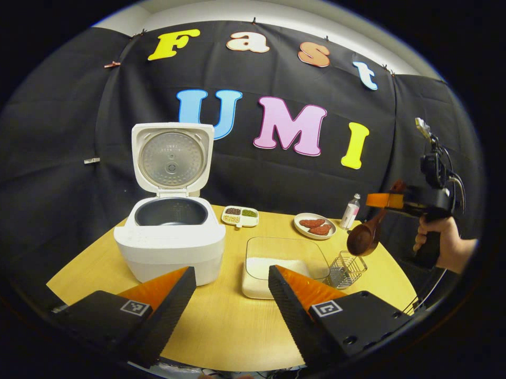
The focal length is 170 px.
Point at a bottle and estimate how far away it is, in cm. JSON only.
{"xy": [350, 210], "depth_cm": 61.6}
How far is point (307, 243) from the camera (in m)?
0.41
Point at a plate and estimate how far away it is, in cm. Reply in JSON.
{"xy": [313, 226], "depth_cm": 65.5}
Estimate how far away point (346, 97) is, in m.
0.57
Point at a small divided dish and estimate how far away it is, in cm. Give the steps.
Position in the image: (240, 216)
Edges: (221, 215), (259, 220)
Apparent size = sqrt((259 - 221)^2 + (220 - 215)^2) = 38 px
Real size ≈ 16.1 cm
Depth = focal length * real size / apparent size = 170 * 16.1 / 38 = 72.0 cm
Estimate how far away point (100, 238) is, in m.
0.45
